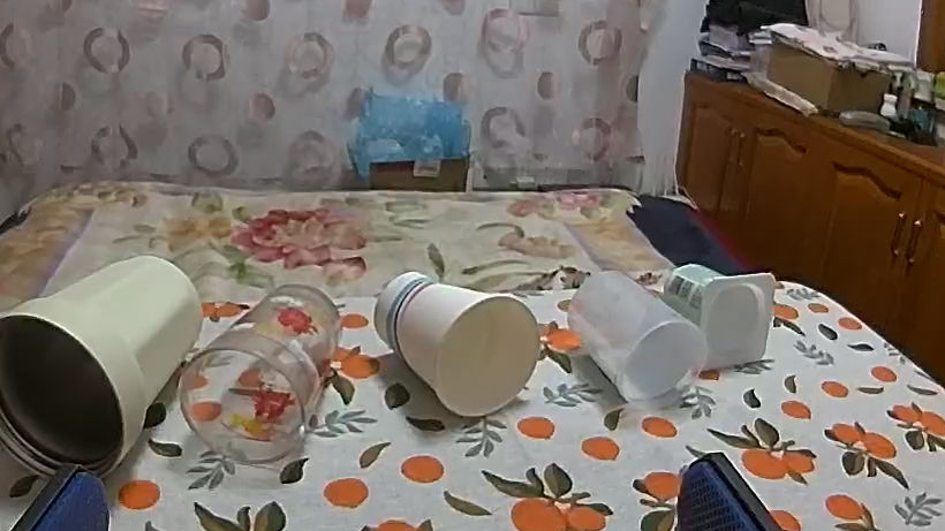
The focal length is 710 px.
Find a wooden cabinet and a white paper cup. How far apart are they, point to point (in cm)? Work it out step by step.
Wooden cabinet: pixel (928, 226), depth ≈ 125.0 cm
White paper cup: pixel (467, 342), depth ≈ 36.9 cm
Offset across the image ≈ 115.1 cm
Depth offset = 125.0 − 36.9 = 88.1 cm
Distance = √(offset across the image² + depth offset²) = √(115.1² + 88.1²) = 144.9 cm
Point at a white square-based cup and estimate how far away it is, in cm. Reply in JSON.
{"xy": [726, 304], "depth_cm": 42.4}
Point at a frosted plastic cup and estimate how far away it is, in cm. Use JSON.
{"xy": [634, 336], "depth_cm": 37.8}
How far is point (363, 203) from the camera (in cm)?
157.4
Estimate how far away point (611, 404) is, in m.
0.399
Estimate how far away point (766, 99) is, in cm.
186.9
